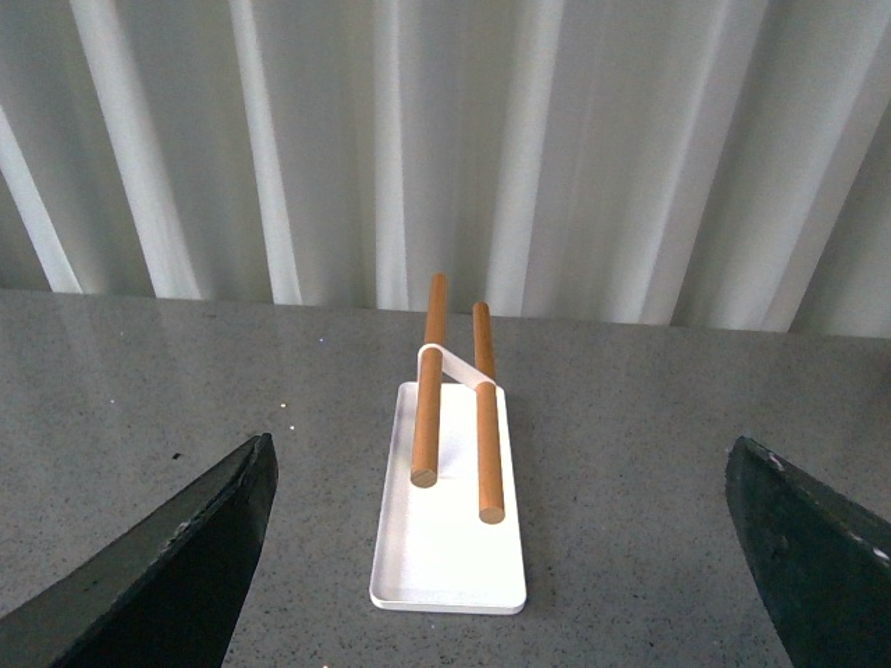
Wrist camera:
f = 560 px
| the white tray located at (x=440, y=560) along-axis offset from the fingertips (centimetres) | 19 |
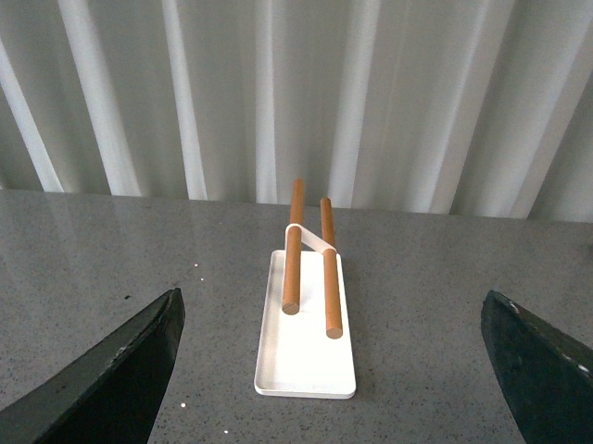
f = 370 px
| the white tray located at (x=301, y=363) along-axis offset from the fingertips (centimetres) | 20 |
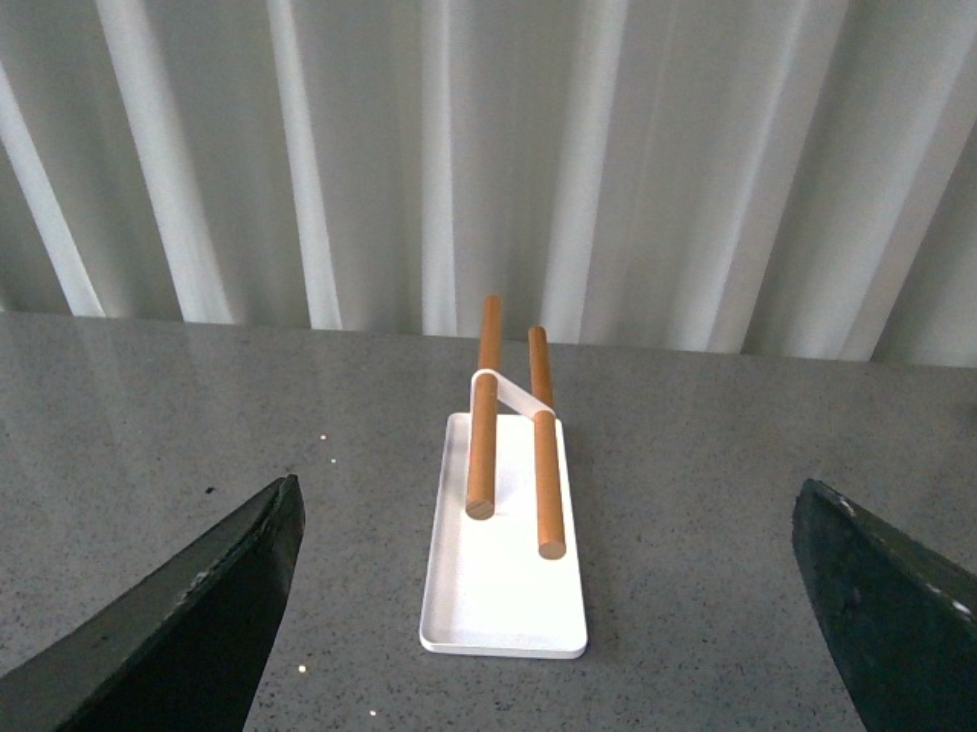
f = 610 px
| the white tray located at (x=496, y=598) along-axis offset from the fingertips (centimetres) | 20 |
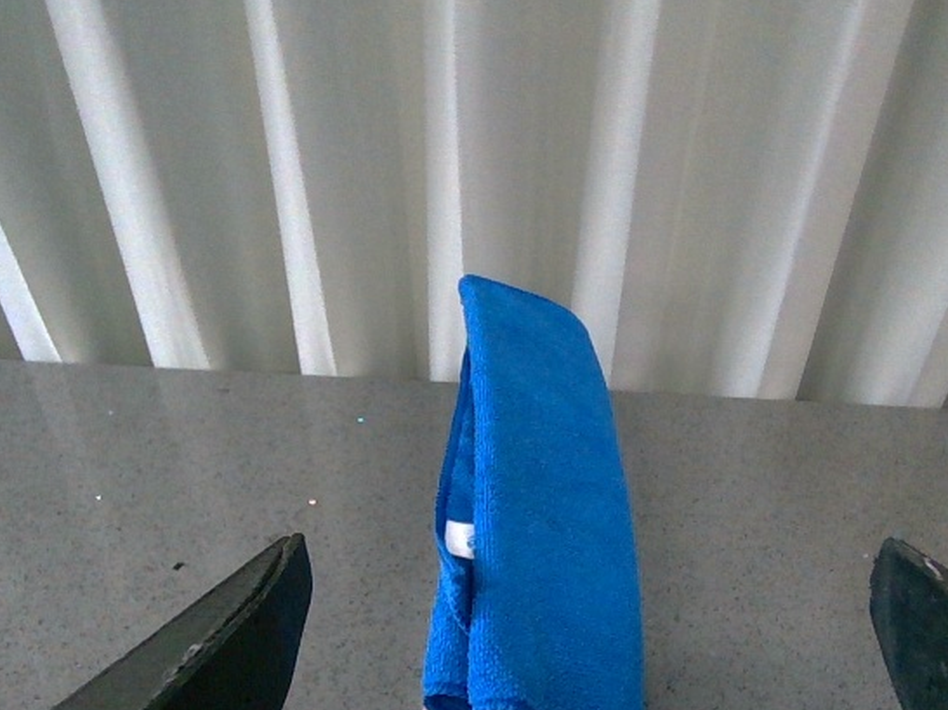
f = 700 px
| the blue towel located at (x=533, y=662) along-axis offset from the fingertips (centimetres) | 11 |
